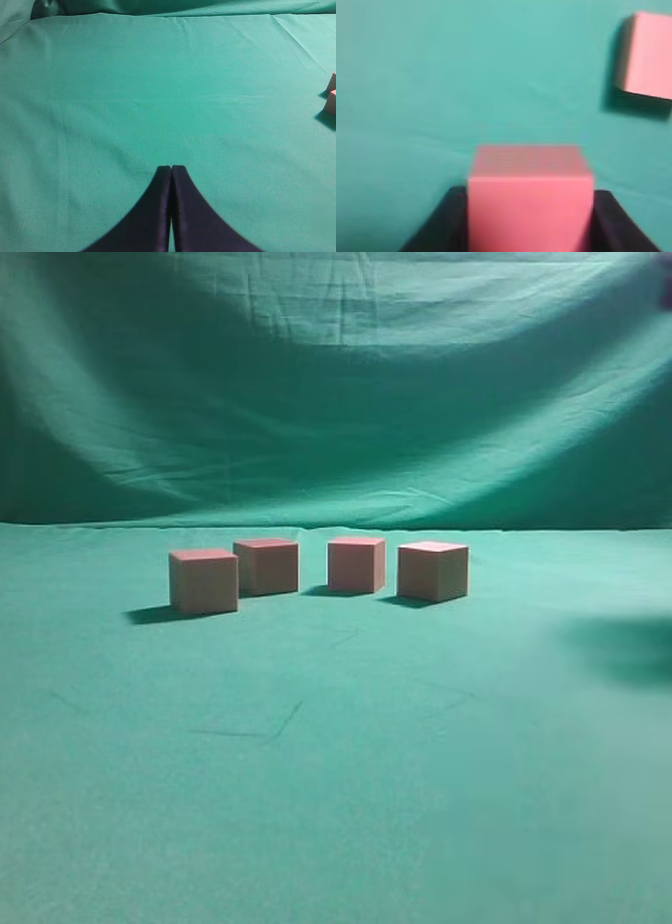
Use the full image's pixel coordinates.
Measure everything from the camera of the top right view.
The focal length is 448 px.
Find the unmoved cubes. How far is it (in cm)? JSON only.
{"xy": [666, 58], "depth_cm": 17.3}
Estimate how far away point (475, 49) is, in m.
0.20
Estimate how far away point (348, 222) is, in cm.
21.9
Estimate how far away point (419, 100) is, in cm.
20.9
